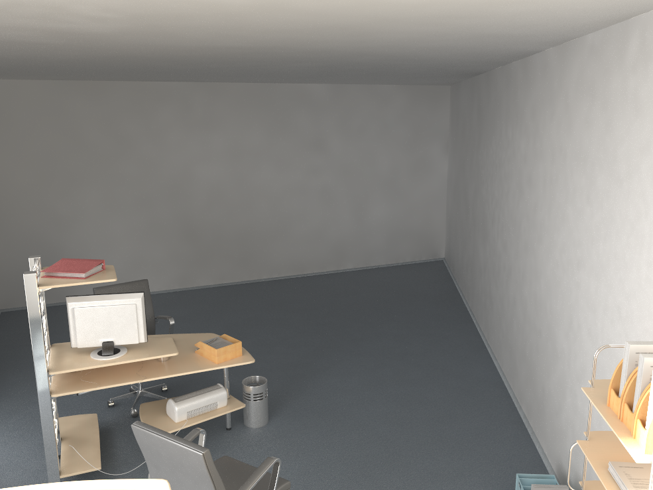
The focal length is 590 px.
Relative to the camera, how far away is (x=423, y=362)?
6117mm

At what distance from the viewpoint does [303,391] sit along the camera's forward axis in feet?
18.0

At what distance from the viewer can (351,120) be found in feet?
30.4

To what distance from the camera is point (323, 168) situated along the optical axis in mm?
9226

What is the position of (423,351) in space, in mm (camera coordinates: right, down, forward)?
(1060, 1160, 6392)

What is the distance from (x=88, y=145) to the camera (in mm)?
7871

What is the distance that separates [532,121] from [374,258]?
17.4 feet

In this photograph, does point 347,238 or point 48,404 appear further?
point 347,238

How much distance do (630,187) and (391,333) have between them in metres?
4.23

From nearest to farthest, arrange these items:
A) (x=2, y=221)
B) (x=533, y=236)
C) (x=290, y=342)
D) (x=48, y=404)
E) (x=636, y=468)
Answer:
(x=636, y=468), (x=48, y=404), (x=533, y=236), (x=290, y=342), (x=2, y=221)

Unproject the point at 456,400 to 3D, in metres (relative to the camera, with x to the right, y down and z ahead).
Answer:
(1.17, 1.40, 5.29)

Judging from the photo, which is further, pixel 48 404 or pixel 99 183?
pixel 99 183

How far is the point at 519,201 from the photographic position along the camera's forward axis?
17.1ft

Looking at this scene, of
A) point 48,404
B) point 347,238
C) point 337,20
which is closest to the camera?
point 337,20

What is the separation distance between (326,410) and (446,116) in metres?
6.30

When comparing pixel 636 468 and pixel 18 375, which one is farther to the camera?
pixel 18 375

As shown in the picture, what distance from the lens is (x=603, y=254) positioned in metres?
3.33

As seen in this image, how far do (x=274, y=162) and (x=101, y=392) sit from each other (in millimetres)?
4483

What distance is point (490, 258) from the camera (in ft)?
21.1

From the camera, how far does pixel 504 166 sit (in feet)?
19.0

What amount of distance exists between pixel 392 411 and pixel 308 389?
0.86 metres

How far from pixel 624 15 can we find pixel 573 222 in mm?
1363

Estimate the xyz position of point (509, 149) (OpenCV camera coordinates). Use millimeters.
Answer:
(1747, -911, 5602)
